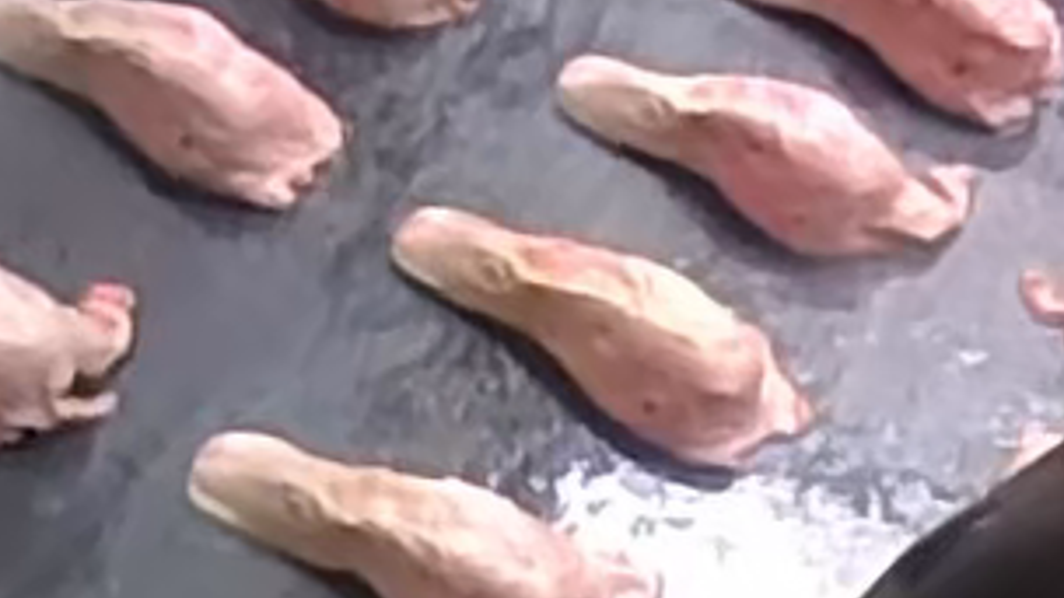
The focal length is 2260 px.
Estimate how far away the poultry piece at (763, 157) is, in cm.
73.4
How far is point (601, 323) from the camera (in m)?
0.681
